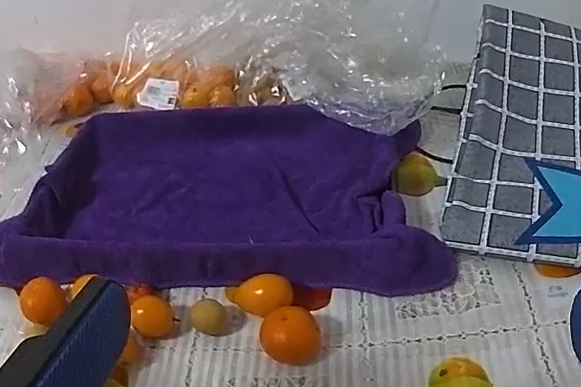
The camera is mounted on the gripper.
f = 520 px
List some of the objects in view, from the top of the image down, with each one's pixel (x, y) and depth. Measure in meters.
orange fruit: [78, 100], 0.608 m
orange fruit: [258, 295], 0.352 m
orange fruit: [311, 299], 0.377 m
orange fruit: [42, 301], 0.336 m
orange fruit: [152, 316], 0.335 m
orange fruit: [290, 335], 0.318 m

